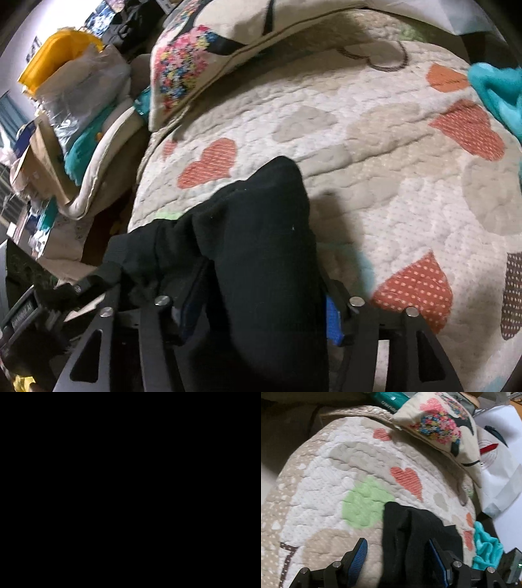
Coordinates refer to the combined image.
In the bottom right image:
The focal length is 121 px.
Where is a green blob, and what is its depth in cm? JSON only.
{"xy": [365, 505], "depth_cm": 16.3}
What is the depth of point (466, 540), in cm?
36.3
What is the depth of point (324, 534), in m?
0.11
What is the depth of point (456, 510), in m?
0.38
